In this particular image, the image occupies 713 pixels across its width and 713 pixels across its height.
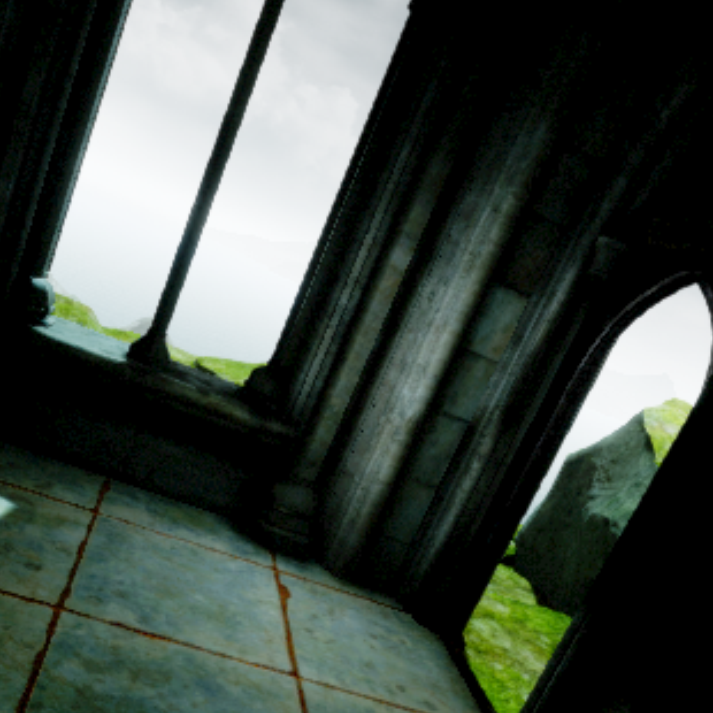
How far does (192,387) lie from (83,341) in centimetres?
74

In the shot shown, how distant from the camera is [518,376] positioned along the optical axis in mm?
4318

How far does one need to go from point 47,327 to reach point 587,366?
3.18 m

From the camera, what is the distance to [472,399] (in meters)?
4.50

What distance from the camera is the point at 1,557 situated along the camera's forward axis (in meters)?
3.08

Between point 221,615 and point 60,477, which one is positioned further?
point 60,477

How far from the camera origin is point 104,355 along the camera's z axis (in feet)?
14.6

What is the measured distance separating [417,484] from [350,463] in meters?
0.43

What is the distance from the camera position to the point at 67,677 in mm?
2490

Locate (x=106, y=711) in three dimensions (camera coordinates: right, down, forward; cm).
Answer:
(-89, 126, 240)

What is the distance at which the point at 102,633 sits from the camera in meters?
2.85

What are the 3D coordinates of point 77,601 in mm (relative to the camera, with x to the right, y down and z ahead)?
(-1219, 1067, 3001)

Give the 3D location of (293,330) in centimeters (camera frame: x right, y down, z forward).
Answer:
(-42, -15, 484)

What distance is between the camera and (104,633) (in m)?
2.85

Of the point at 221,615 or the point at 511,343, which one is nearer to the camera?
the point at 221,615

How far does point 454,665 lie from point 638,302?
7.07ft

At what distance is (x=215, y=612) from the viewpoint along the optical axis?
3414mm

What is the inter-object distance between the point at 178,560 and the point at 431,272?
2198 mm

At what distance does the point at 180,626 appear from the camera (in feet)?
10.4

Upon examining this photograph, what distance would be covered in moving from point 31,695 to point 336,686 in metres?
1.43
